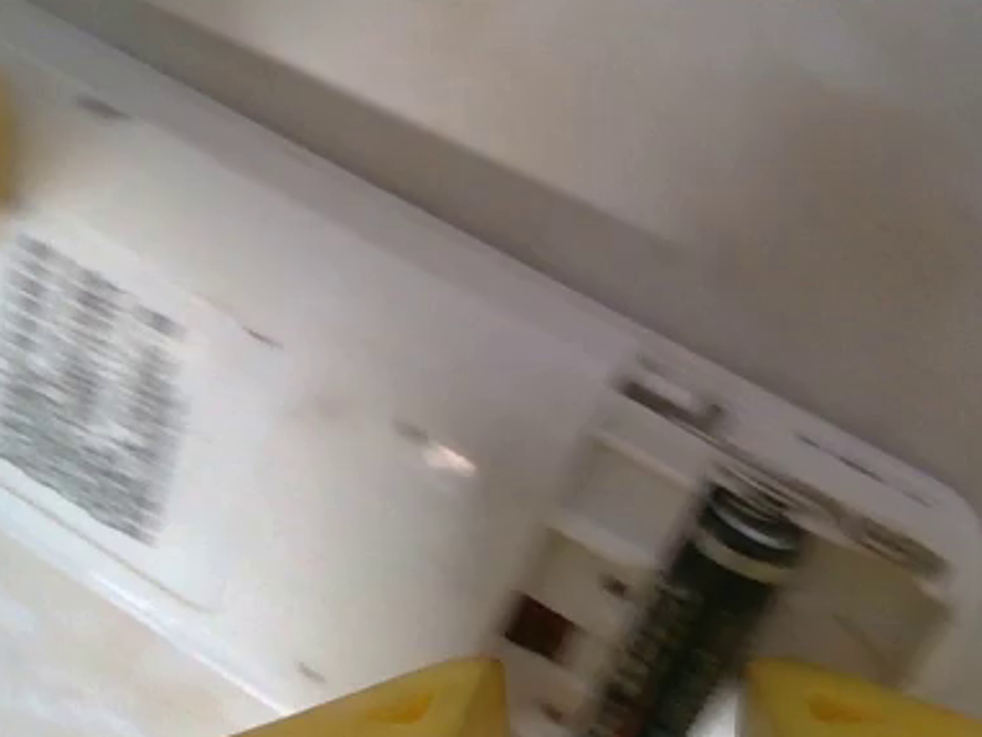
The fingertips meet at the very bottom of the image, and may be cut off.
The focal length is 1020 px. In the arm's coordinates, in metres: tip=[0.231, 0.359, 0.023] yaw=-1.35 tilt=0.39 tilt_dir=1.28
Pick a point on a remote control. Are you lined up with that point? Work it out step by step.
Remote control: at (305, 441)
Where the gripper would land: (620, 705)
Gap right in the picture: about -0.027 m
Gap up in the picture: about 0.025 m
Picture right, in the arm's axes = (cos(yaw), sin(yaw)) = (cos(-1.35), sin(-1.35)) = (0.219, -0.976)
Picture up, in the arm's axes = (-sin(yaw), cos(yaw)) = (0.976, 0.219)
Move = gap right * picture right + gap up * picture up = -0.027 * (0.219, -0.976) + 0.025 * (0.976, 0.219) = (0.018, 0.032) m
Goal = tip + move = (0.231, 0.359) + (0.018, 0.032) = (0.249, 0.391) m
Distance to move = sqrt(0.018^2 + 0.032^2) = 0.037 m
Lined up (within 0.02 m)? 0.037 >= 0.02, so no
